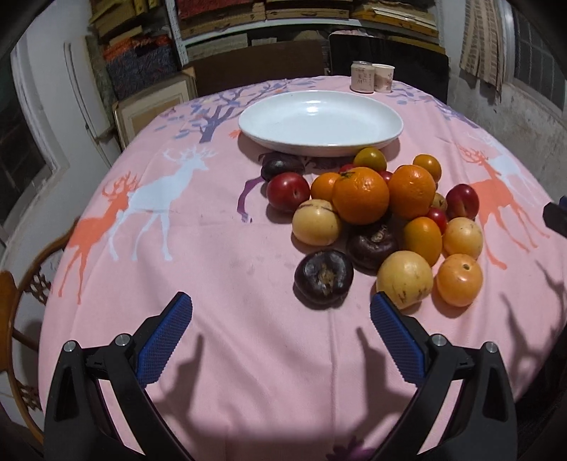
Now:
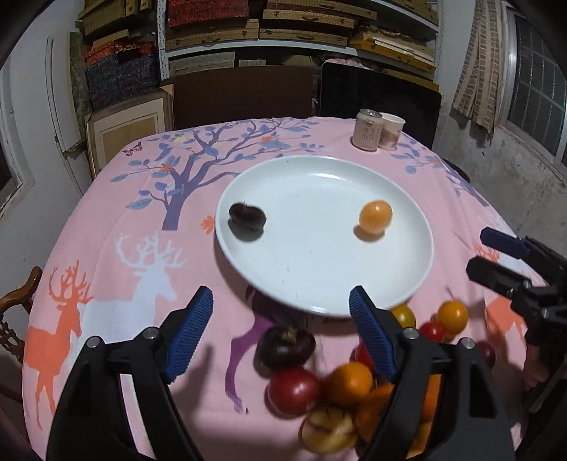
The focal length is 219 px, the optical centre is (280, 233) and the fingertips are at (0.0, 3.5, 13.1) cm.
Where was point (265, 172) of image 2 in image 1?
[275, 102]
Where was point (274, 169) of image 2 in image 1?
[281, 100]
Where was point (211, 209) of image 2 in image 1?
[236, 127]
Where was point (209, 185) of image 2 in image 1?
[235, 118]
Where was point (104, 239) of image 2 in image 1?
[152, 155]
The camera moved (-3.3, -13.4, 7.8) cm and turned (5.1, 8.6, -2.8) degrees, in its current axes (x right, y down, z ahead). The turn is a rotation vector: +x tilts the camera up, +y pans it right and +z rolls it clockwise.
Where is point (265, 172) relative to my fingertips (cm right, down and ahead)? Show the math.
In image 1: (275, 102)
Lens distortion: too large to triangulate
Estimated depth ≈ 30.3 cm
Right of the camera ≈ -2.0 cm
Down from the camera ≈ -8.7 cm
From the fingertips = (right, down, depth) - fingertips = (-2.0, -8.7, 30.3) - (0.0, 3.5, 13.1) = (-2.0, -12.2, 17.2) cm
If I closed now, would that point be between the fingertips? no
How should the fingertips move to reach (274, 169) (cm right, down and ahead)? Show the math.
In image 1: (281, 100)
Lens distortion: too large to triangulate
Estimated depth ≈ 31.0 cm
Right of the camera ≈ -0.9 cm
Down from the camera ≈ -9.4 cm
From the fingertips = (right, down, depth) - fingertips = (-0.9, -9.4, 31.0) - (0.0, 3.5, 13.1) = (-0.9, -12.9, 17.9) cm
If I closed now, would that point be between the fingertips? no
